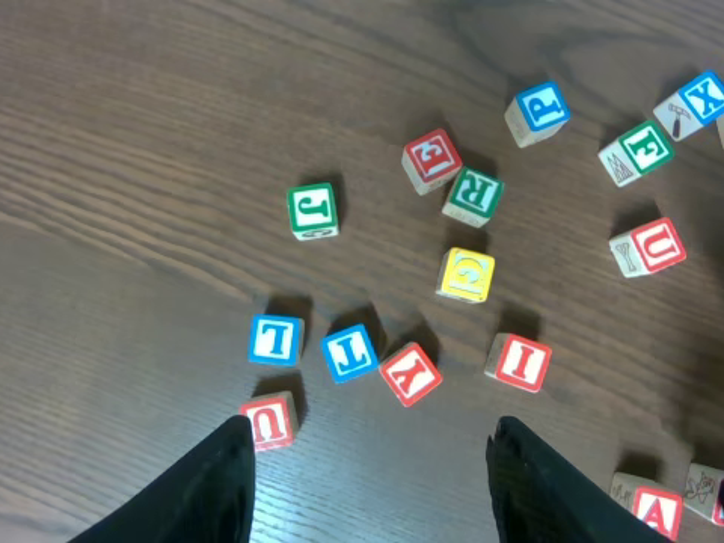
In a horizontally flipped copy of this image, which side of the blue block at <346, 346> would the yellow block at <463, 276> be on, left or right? left
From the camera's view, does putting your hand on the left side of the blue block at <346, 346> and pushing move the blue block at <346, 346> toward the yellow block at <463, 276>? yes
